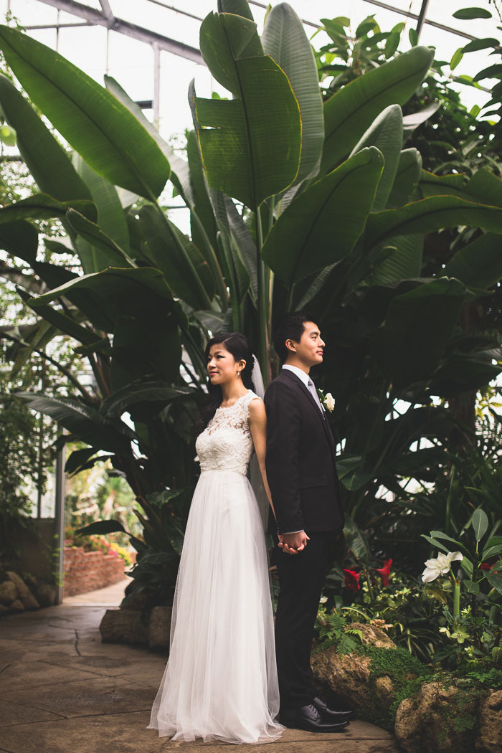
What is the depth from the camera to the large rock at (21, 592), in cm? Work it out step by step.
Opposite edges: (9, 571), (34, 610)
Actual size across the view: about 37.4 cm
Size in the image = sqrt((34 - 9)^2 + (610 - 571)^2) = 46 px
Focal length: about 660 px
Distance from the camera = focal length * actual size / size in the image = 660 * 37.4 / 46 = 536.6 cm
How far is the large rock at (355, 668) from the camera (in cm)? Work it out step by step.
Opposite edges: (357, 624), (357, 713)
Actual size across the view: about 30.9 cm
Size in the image = 713 - 624 = 89 px
Distance from the camera = focal length * actual size / size in the image = 660 * 30.9 / 89 = 229.1 cm
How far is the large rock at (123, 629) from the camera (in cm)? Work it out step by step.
Opposite edges: (99, 628), (147, 628)
Actual size across the view: about 28.2 cm
Size in the image = 147 - 99 = 48 px
Distance from the camera = focal length * actual size / size in the image = 660 * 28.2 / 48 = 387.8 cm
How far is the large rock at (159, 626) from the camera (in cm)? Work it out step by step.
Opposite edges: (160, 606), (157, 651)
Actual size across the view: about 24.0 cm
Size in the image = sqrt((160 - 157)^2 + (651 - 606)^2) = 45 px
Distance from the camera = focal length * actual size / size in the image = 660 * 24.0 / 45 = 352.0 cm
